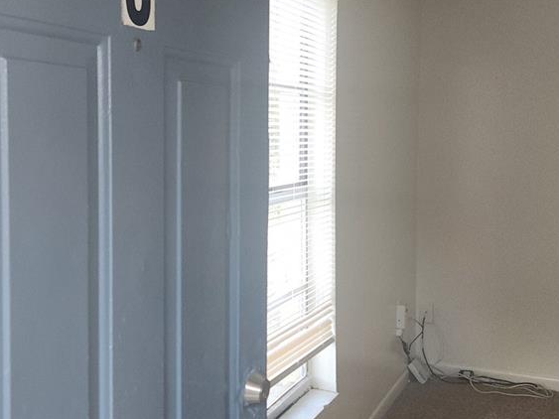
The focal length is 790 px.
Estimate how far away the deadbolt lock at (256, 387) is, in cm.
134.7
